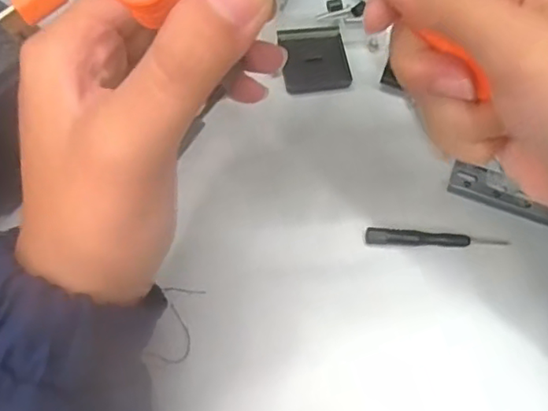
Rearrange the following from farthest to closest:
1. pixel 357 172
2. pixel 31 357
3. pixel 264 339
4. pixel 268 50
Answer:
pixel 357 172 → pixel 264 339 → pixel 268 50 → pixel 31 357

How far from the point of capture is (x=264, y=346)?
26.1cm

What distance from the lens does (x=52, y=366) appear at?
170 mm

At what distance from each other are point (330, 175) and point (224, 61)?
16.6 centimetres

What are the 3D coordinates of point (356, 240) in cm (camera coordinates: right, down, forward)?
(4.1, 1.7, 28.3)

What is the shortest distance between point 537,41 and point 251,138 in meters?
0.167

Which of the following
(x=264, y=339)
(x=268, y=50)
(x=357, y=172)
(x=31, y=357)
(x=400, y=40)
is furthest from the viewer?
(x=357, y=172)

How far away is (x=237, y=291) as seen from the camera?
27.3cm

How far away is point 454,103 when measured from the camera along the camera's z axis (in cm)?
20.4

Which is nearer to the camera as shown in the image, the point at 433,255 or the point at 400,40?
the point at 400,40

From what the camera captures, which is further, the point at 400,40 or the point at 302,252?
the point at 302,252

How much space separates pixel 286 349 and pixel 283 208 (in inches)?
2.80

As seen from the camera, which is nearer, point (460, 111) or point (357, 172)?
point (460, 111)

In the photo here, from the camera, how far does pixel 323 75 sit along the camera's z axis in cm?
32.5

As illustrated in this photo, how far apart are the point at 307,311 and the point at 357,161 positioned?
0.086 m

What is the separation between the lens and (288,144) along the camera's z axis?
308 millimetres

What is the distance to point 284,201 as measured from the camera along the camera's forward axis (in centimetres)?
29.5

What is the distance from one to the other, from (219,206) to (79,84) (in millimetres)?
126

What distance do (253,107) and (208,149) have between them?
0.035 m

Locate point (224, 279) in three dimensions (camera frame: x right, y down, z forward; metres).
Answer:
(-0.023, 0.035, 0.276)

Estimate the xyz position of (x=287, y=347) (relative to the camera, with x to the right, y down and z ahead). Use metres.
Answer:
(0.006, 0.064, 0.262)

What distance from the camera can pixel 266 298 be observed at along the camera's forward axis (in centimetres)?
27.2

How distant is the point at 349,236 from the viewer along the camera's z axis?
285 mm
